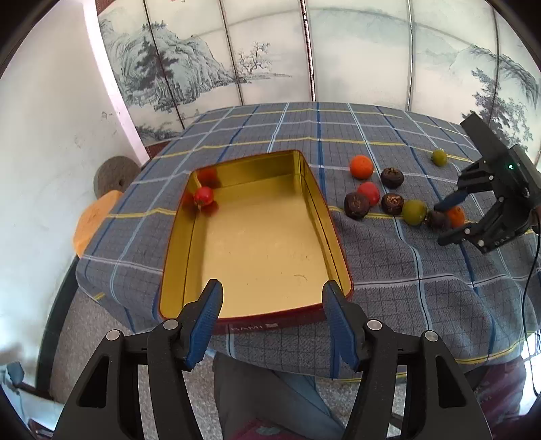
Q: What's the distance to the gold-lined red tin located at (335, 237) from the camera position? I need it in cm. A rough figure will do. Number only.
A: 19
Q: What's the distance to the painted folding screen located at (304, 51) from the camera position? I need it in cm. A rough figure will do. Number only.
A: 69
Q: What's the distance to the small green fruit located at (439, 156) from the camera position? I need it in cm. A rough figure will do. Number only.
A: 30
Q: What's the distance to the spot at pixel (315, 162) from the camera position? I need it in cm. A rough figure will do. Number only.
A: 35
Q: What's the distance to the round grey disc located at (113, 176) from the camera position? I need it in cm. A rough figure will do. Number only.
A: 122
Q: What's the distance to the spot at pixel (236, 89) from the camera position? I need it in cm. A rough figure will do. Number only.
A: 105
